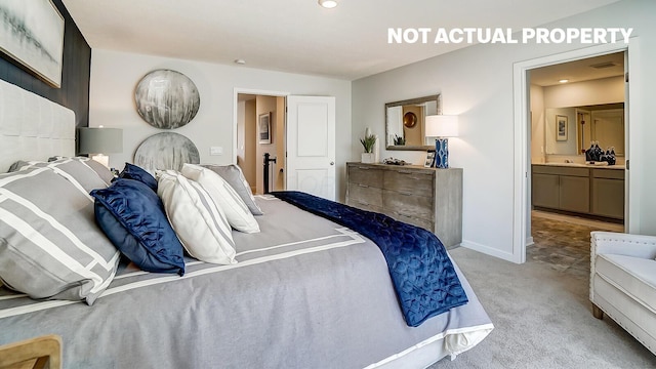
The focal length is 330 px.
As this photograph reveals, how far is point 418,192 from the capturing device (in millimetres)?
3906

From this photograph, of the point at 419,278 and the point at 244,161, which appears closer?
the point at 419,278

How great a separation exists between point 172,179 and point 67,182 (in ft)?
1.21

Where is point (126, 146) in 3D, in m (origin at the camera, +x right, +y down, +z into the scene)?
(-2.56, -0.49, 4.22)

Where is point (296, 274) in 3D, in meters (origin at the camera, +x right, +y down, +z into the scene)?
(-0.12, 0.35, 1.30)

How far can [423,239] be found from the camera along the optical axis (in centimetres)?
166

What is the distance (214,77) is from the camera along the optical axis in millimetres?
4676

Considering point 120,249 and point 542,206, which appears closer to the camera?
point 120,249

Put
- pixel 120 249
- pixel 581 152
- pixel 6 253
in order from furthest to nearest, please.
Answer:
pixel 581 152 → pixel 120 249 → pixel 6 253

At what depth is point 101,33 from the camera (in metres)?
3.42

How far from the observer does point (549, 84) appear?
6141 mm

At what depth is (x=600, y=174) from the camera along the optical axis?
5.34m

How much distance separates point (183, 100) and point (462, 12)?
347cm

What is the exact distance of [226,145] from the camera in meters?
4.79

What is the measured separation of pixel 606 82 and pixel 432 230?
14.9 ft

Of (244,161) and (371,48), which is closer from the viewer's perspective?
(371,48)

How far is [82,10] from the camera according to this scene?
2.87 m

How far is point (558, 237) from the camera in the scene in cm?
451

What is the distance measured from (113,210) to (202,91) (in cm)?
387

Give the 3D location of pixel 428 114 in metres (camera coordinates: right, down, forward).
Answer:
(1.34, -0.93, 4.40)

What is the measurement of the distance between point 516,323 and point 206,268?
6.65ft

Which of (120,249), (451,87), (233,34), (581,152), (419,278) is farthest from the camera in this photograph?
(581,152)

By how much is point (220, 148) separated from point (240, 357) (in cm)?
400
